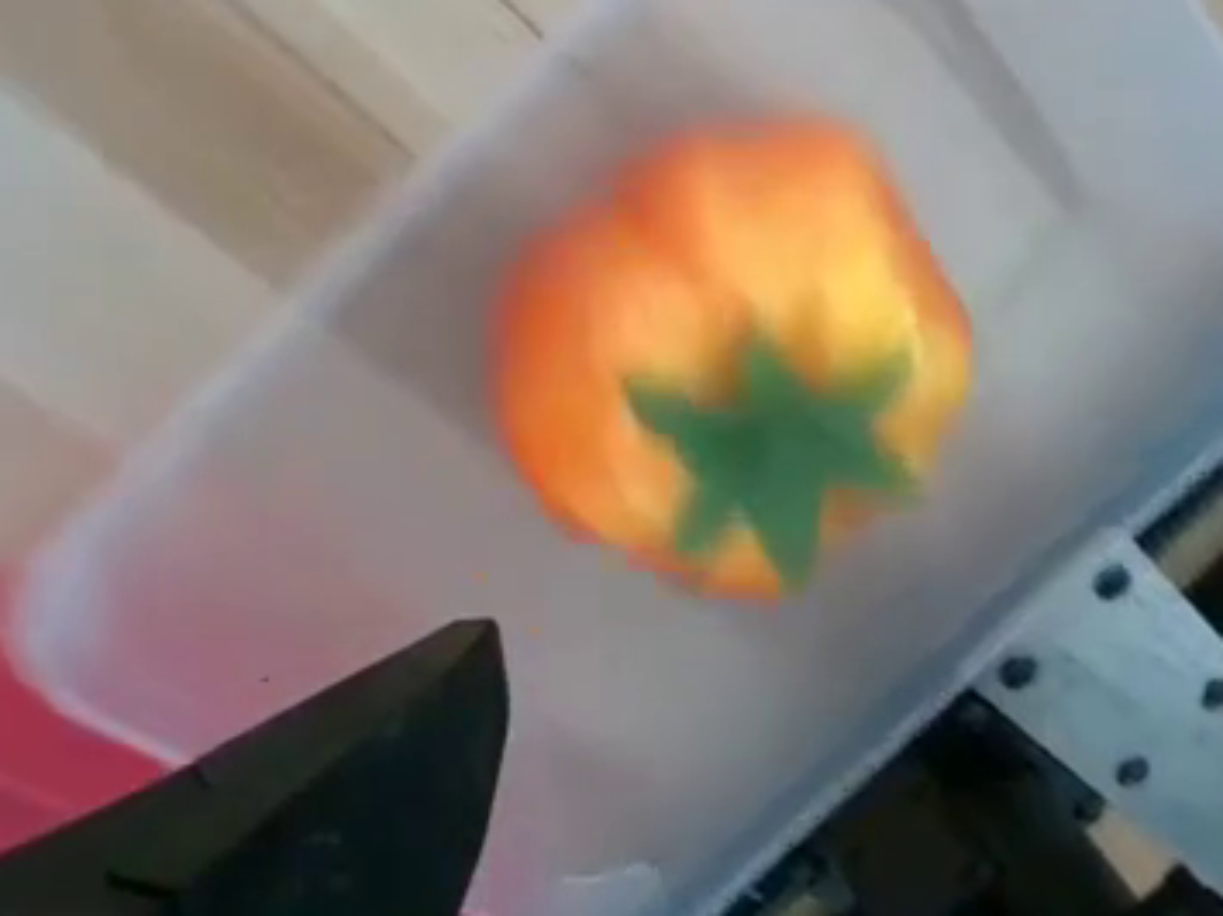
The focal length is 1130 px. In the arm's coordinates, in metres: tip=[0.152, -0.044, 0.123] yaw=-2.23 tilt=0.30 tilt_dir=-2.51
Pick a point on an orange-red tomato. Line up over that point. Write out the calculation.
Orange-red tomato: at (732, 321)
Where the gripper would land: (718, 415)
Gap right in the image ≈ 0.003 m
Gap up in the image ≈ 0.015 m
Image right, in the arm's axes = (cos(yaw), sin(yaw)) = (cos(-2.23), sin(-2.23)) = (-0.612, -0.790)
Image up, in the arm's axes = (-sin(yaw), cos(yaw)) = (0.790, -0.612)
Move = gap right × image right + gap up × image up = 0.003 × (-0.612, -0.790) + 0.015 × (0.790, -0.612) = (0.010, -0.012) m
Target = tip + move = (0.152, -0.044) + (0.010, -0.012) = (0.162, -0.056) m
Length of the move = √(0.010² + (-0.012)²) = 0.016 m
Lined up before moving (within 0.02 m)? 0.016 < 0.02, so yes
